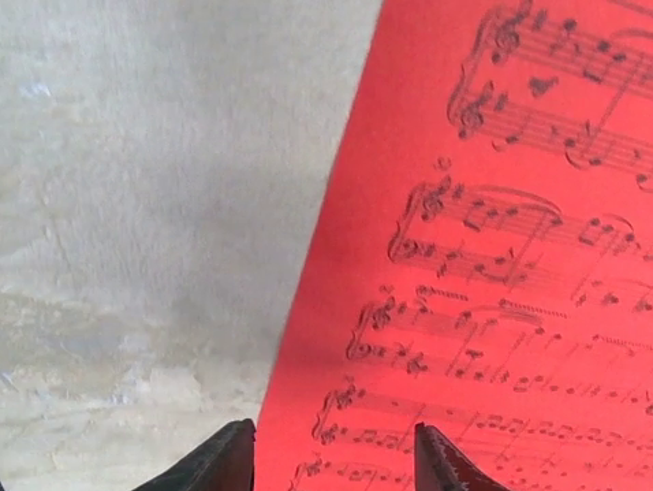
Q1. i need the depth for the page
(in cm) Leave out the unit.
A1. 15.4

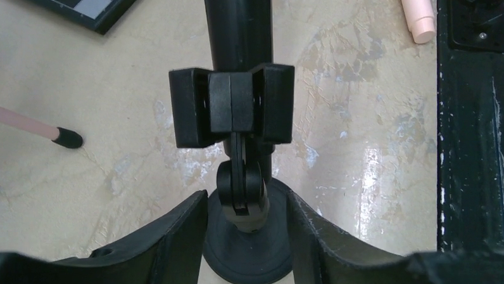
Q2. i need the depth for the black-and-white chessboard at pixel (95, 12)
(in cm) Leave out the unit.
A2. 35.5

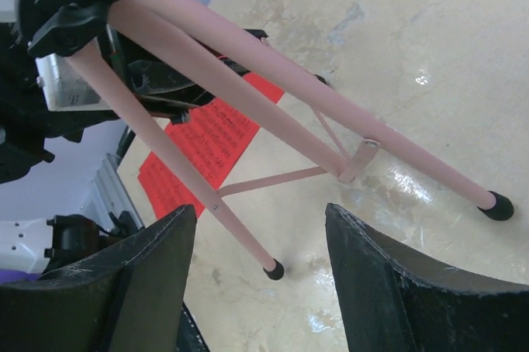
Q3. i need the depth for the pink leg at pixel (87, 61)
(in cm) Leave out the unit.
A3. 15.3

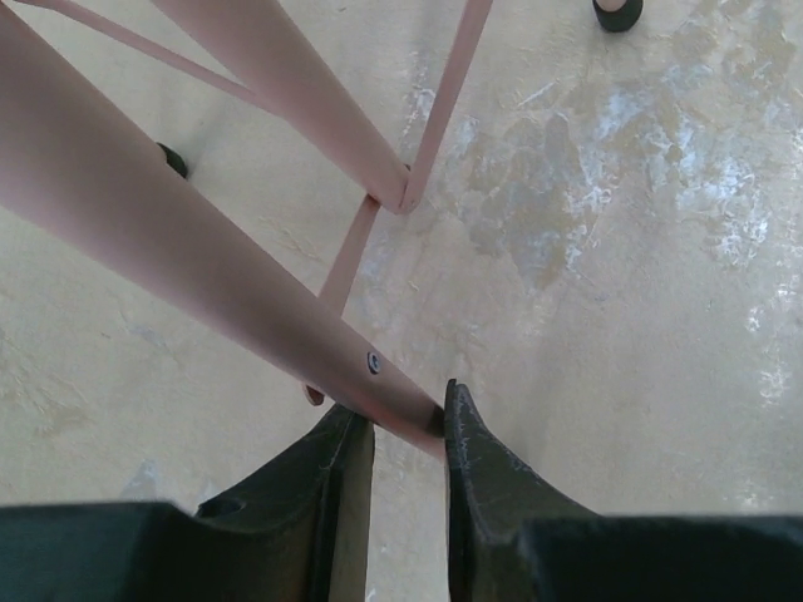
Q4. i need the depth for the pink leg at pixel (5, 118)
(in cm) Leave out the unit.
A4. 5.6

